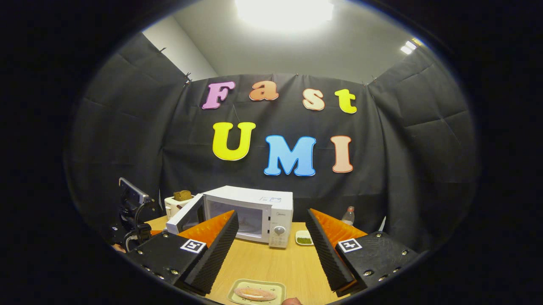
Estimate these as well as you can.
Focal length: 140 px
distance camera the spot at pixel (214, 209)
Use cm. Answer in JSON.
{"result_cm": 55.8}
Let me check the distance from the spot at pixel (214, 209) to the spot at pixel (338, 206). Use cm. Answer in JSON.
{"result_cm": 79.9}
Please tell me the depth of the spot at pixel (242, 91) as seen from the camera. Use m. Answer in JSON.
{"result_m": 1.030}
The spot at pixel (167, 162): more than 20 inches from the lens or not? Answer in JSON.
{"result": true}
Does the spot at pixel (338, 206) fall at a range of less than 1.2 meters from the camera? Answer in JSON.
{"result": true}
